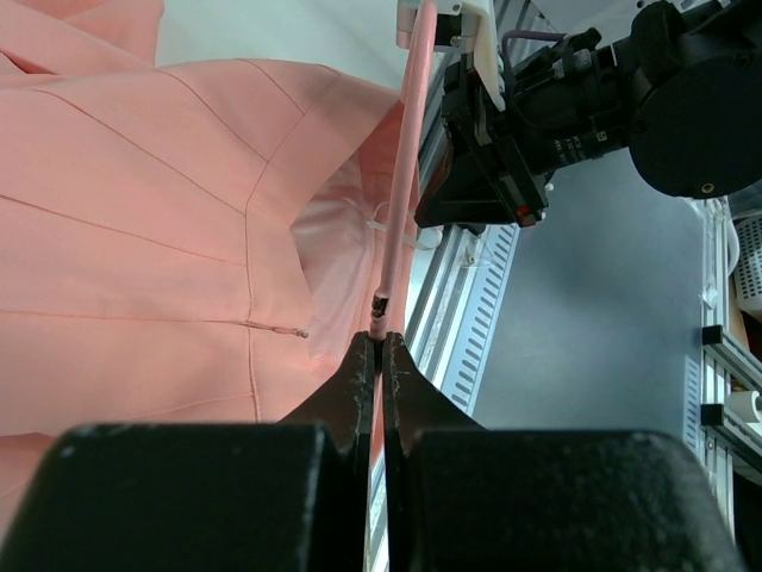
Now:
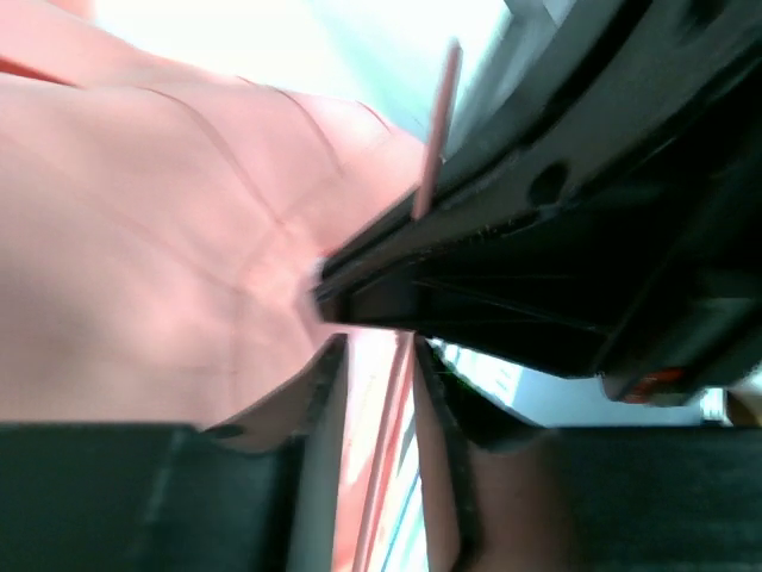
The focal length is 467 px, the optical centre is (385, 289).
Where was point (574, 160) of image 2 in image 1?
moved
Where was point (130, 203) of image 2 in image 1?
[189, 151]
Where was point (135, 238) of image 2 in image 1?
[195, 174]
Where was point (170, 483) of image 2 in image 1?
on the gripper
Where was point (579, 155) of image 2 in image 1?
moved
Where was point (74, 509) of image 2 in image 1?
on the gripper
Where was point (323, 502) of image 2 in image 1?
on the gripper
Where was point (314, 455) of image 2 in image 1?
on the gripper
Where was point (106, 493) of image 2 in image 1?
on the gripper
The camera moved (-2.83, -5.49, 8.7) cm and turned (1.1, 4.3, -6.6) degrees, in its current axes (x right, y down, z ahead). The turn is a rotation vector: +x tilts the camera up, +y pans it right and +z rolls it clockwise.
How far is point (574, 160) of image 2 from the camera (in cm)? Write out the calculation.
In image 1: it moved, so can't triangulate
Estimated depth ≈ 8.9 cm
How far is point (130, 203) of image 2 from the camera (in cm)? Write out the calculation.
In image 1: (189, 151)
Lens distortion: small
Without the rotation = (189, 151) rotated by (-1.1, -4.3, 6.6) degrees = (165, 132)
Parallax in y = 132 − 203 = -71 px
Pixels from centre = 132 − 289 = -157 px
Depth = (focal length × move down − pixels from centre × move ahead) / parallax = (467 × (-5.49) − (-157) × 8.7) / (-71) = (-2563.83 − (-1365.9)) / (-71) = -1197.93 / (-71) = 16.9 cm
